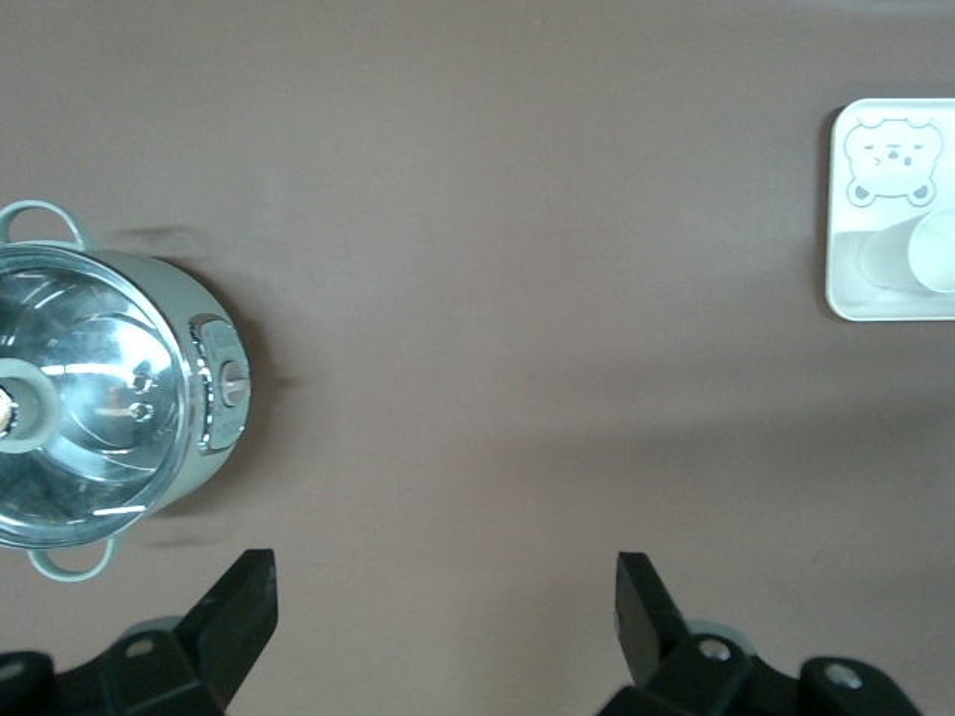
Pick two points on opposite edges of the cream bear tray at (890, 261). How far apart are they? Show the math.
Actual size ≈ 22.1 cm
Opposite edges: (890, 100), (890, 319)
Size in pixels = 319 - 100 = 219 px
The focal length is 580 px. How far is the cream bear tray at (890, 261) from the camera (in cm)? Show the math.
Distance from the camera = focal length × actual size / size in pixels = 580 × 22.1 / 219 = 58.5 cm
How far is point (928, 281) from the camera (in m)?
0.511
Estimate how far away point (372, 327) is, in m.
0.587
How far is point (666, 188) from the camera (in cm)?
58.4
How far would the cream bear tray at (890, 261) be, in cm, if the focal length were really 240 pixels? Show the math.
Distance from the camera = focal length × actual size / size in pixels = 240 × 22.1 / 219 = 24.2 cm
